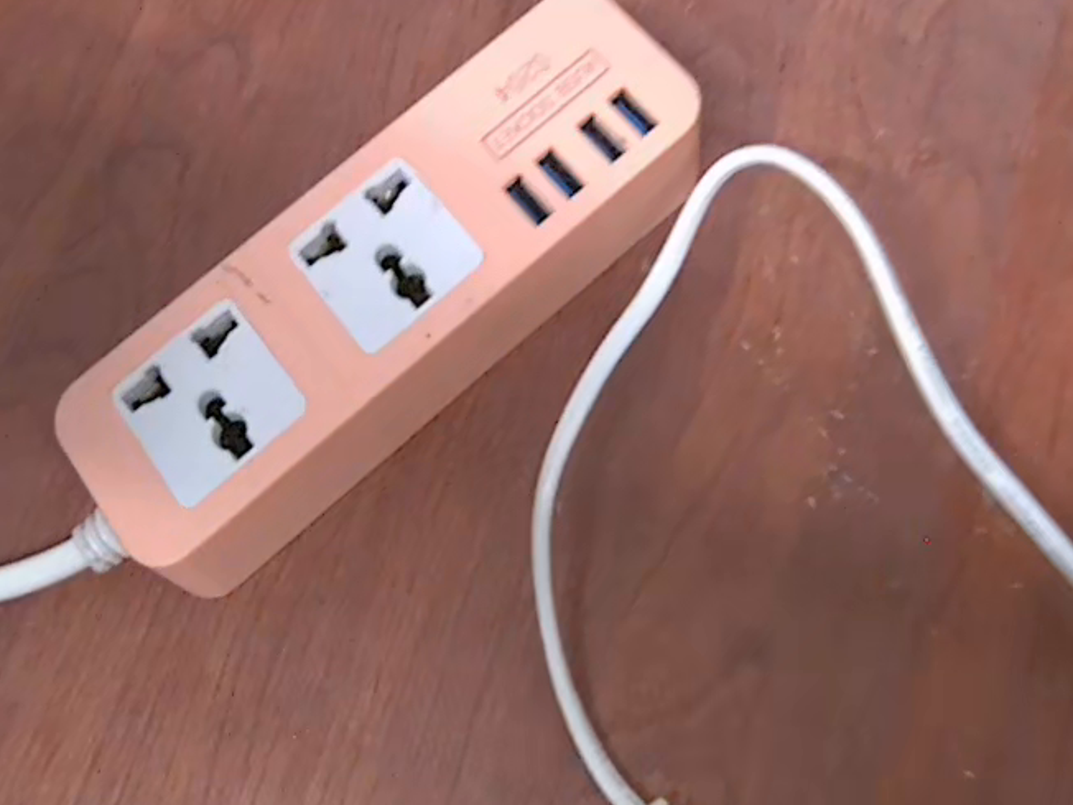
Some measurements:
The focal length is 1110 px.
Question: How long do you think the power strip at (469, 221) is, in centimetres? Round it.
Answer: 16

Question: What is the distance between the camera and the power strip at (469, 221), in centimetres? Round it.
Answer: 25

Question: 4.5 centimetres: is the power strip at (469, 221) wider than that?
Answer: yes

